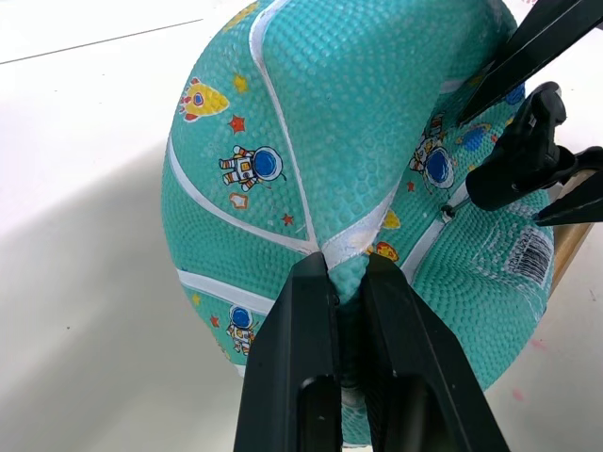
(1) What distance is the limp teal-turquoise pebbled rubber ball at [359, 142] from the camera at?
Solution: About 8.0 centimeters.
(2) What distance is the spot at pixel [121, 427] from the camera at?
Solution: About 16.8 centimeters.
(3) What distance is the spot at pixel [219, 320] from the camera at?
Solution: About 12.8 centimeters.
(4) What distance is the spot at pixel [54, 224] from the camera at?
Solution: About 22.7 centimeters.
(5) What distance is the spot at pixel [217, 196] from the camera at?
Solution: About 11.1 centimeters.
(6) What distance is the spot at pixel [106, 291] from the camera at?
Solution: About 20.5 centimeters.
